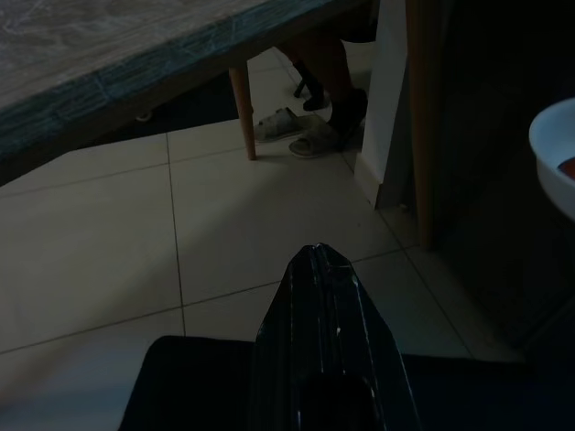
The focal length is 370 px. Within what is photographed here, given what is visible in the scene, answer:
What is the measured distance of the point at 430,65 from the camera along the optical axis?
0.575 meters

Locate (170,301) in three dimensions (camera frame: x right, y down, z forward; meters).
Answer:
(-0.293, 0.216, 0.904)

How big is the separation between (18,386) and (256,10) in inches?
38.35

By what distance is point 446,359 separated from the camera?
808 mm

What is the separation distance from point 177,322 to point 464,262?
716 millimetres

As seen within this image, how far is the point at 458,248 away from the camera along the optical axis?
904mm

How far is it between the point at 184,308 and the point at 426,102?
70.3 centimetres

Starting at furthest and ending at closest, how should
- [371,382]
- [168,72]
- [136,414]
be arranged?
1. [136,414]
2. [168,72]
3. [371,382]

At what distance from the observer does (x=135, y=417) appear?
0.748 m

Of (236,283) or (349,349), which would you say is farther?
(236,283)

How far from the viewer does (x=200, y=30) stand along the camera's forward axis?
0.122 meters

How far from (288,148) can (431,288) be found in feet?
2.204

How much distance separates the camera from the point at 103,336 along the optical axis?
0.843m

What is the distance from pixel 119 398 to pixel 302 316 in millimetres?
862

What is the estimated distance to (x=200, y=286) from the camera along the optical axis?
933 millimetres

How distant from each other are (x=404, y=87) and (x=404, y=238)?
1.346 feet

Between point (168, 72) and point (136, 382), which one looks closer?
point (168, 72)

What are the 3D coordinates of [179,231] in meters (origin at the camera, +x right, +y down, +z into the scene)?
(-0.314, 0.049, 1.045)

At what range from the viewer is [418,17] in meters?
0.541

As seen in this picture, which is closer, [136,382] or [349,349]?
[349,349]

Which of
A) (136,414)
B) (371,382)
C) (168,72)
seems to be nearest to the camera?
(371,382)

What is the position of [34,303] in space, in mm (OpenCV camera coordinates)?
(-631, 219, 892)

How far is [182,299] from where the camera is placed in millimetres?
907
